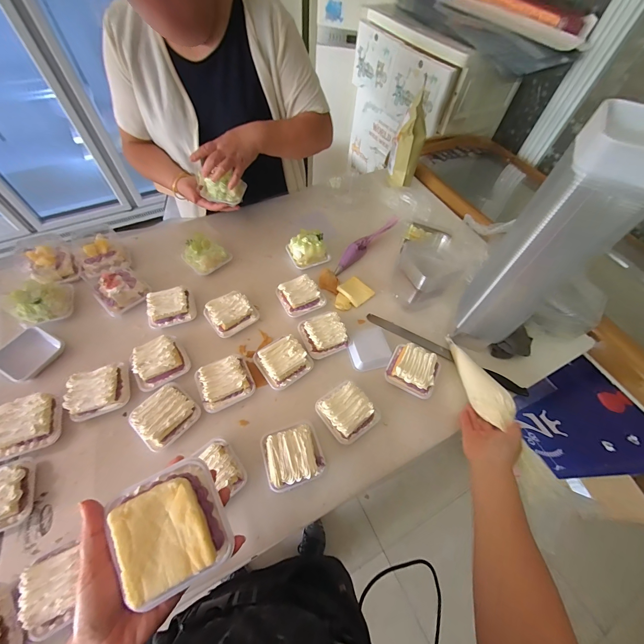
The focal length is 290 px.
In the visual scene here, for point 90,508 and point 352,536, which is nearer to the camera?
point 90,508

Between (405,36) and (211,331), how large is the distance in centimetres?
135.9

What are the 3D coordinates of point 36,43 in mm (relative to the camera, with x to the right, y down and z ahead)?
(-1324, -1292, 1353)

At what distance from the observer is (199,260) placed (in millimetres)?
706

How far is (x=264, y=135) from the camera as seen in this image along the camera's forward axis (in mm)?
679

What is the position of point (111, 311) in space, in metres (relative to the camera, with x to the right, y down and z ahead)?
(-0.460, -0.022, 0.638)

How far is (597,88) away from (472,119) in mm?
406

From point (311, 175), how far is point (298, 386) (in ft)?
6.375

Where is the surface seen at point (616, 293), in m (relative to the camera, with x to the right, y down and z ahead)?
(1.221, -0.118, 1.208)

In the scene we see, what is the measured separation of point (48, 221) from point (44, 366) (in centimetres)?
189.7

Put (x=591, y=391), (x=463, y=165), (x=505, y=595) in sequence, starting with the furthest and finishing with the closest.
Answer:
(x=463, y=165) → (x=591, y=391) → (x=505, y=595)

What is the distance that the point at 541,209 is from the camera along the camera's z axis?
0.392 m

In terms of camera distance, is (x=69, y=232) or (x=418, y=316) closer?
(x=418, y=316)

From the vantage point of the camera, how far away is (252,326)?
2.155ft

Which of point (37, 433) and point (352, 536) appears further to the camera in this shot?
point (352, 536)

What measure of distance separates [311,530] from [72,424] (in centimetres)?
103.8

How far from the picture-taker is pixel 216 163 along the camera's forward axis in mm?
659

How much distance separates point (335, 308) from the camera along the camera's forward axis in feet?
2.273

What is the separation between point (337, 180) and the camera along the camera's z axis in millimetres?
908

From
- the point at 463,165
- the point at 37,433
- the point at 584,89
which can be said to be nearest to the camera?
the point at 37,433

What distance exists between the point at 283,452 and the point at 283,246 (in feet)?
1.752

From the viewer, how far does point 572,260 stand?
1.368 feet

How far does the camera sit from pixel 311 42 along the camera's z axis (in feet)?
5.146
